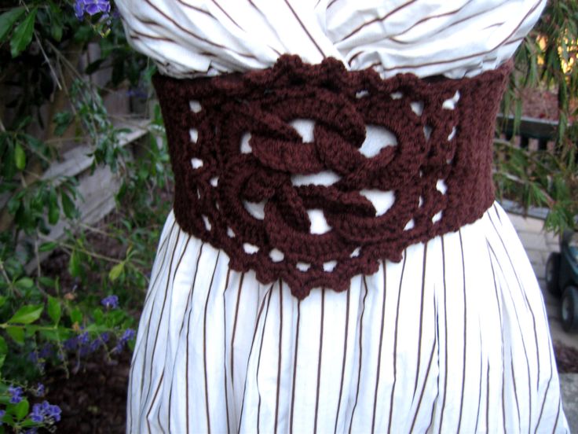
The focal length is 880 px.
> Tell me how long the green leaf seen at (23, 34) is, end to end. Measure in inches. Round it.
2
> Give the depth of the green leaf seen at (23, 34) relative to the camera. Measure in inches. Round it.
36
